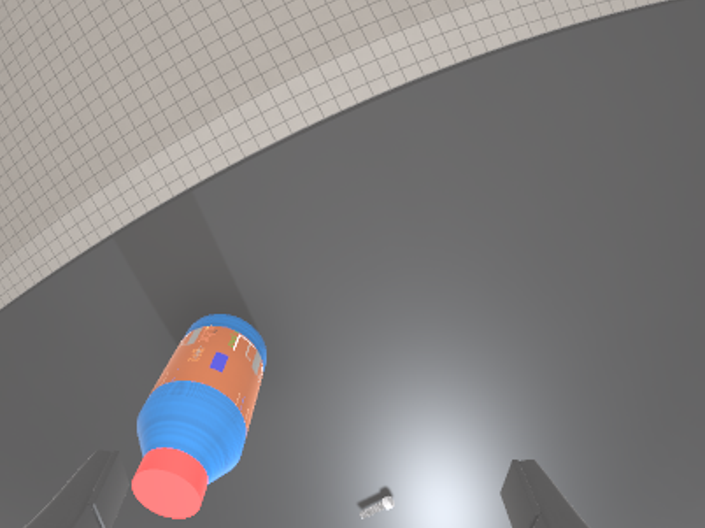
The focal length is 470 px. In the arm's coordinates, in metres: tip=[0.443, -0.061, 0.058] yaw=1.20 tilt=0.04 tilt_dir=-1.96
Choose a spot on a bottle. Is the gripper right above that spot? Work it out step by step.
Bottle: at (199, 414)
Going straight down, the gripper lands at: (330, 272)
Gap right in the picture: about -0.052 m
Gap up in the picture: about -0.032 m
Picture right, in the arm's axes = (cos(yaw), sin(yaw)) = (cos(1.20), sin(1.20)) = (0.362, 0.932)
Picture up, in the arm's axes = (-sin(yaw), cos(yaw)) = (-0.932, 0.362)
Move = gap right * picture right + gap up * picture up = -0.052 * (0.362, 0.932) + (-0.032) * (-0.932, 0.362) = (0.011, -0.060) m
Goal = tip + move = (0.443, -0.061) + (0.011, -0.060) = (0.454, -0.121) m
Distance to move = sqrt(0.011^2 + (-0.060)^2) = 0.061 m
Lined up (within 0.02 m)? 0.061 >= 0.02, so no
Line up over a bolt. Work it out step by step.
Bolt: at (377, 507)
Going straight down, the gripper lands at: (330, 272)
Gap right in the picture: about 0.041 m
Gap up in the picture: about -0.178 m
Picture right, in the arm's axes = (cos(yaw), sin(yaw)) = (cos(1.20), sin(1.20)) = (0.362, 0.932)
Picture up, in the arm's axes = (-sin(yaw), cos(yaw)) = (-0.932, 0.362)
Move = gap right * picture right + gap up * picture up = 0.041 * (0.362, 0.932) + (-0.178) * (-0.932, 0.362) = (0.181, -0.026) m
Goal = tip + move = (0.443, -0.061) + (0.181, -0.026) = (0.624, -0.087) m
Distance to move = sqrt(0.181^2 + (-0.026)^2) = 0.183 m
Lined up already (within 0.02 m)? 0.183 >= 0.02, so no
